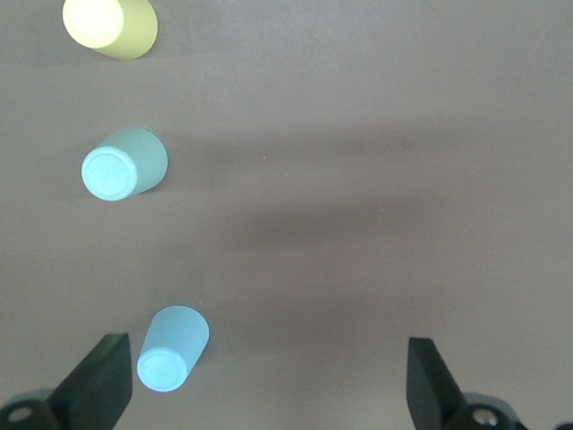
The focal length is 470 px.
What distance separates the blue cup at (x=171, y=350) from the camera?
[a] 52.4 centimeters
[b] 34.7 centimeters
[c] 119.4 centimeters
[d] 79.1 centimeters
a

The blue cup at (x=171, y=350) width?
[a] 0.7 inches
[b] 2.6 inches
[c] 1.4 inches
b

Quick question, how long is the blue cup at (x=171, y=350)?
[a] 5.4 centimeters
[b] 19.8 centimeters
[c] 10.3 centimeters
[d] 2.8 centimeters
c

